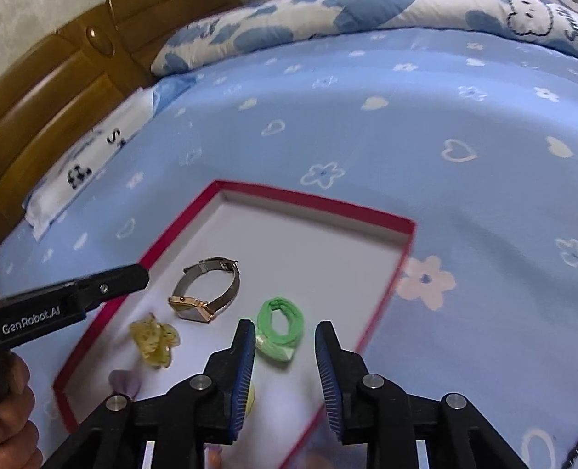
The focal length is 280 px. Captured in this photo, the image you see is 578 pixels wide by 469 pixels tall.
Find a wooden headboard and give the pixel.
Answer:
(59, 78)

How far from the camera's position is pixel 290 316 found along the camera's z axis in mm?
188

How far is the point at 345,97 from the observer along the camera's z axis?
0.379 m

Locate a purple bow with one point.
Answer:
[122,381]

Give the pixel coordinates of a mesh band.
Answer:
[206, 294]

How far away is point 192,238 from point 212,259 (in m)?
0.058

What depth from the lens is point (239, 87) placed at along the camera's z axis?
58.5 cm

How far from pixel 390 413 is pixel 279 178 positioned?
0.884 ft

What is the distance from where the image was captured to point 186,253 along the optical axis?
0.905 ft

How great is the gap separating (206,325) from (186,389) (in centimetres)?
14.8

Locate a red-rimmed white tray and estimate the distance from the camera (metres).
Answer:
(320, 202), 0.231 metres

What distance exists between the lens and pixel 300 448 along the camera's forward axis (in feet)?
0.415

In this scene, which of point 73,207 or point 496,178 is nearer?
point 496,178

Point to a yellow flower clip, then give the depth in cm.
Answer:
[152,337], 19.1 cm

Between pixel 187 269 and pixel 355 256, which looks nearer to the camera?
pixel 355 256

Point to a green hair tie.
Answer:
(279, 324)

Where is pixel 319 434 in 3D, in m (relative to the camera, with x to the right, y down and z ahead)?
(0.019, 0.117, 0.135)

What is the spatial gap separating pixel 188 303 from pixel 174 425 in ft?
0.505

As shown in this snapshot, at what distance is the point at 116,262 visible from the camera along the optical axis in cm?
32.1

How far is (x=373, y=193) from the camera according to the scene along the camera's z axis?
0.801 feet

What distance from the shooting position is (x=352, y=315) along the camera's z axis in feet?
0.592

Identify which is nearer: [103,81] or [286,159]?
[286,159]

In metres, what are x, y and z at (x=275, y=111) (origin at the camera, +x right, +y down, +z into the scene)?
(-0.020, -0.198, 0.424)
